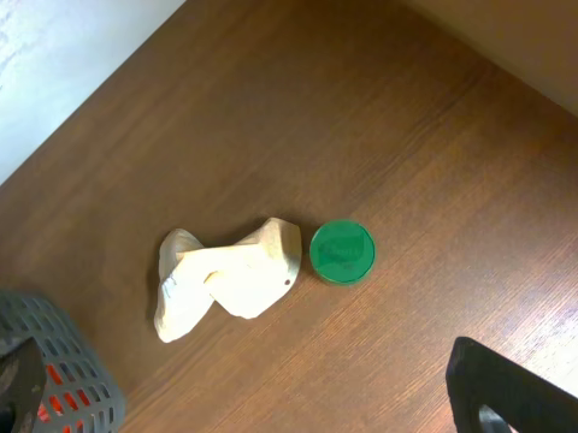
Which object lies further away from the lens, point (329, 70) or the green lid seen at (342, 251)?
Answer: The more distant is point (329, 70).
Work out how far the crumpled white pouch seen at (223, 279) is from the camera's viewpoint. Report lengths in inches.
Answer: 17.6 in from the camera.
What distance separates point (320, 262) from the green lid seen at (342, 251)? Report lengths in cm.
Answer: 2.5 cm or so.
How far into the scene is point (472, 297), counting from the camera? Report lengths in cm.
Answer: Its depth is about 46.2 cm.
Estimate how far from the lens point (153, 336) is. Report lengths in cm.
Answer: 49.3 cm, roughly.
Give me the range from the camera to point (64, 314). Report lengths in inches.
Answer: Estimated at 19.7 in.
